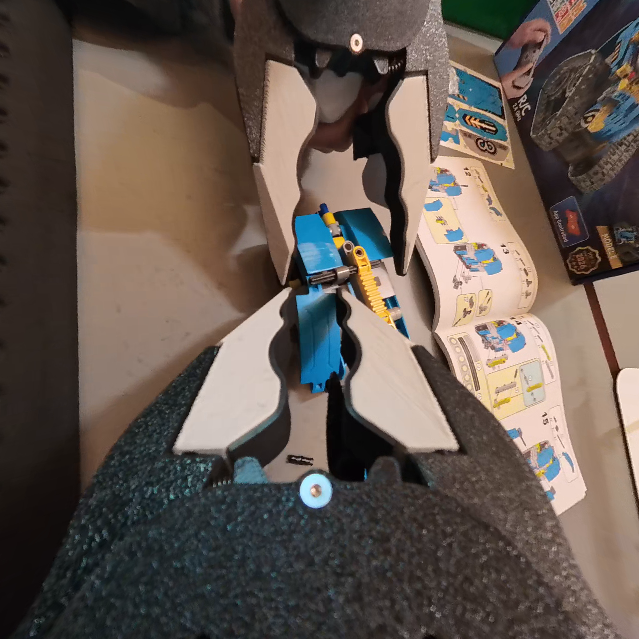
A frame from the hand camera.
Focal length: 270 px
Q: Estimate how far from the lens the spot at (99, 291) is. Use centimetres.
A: 16.4 centimetres
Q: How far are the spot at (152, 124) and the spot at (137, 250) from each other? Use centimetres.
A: 9.8 centimetres
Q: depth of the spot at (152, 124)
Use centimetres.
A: 19.4 centimetres
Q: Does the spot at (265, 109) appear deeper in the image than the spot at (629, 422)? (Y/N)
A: N
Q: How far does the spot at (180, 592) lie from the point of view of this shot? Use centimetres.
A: 4.0 centimetres
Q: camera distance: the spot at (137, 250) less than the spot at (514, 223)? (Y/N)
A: Y
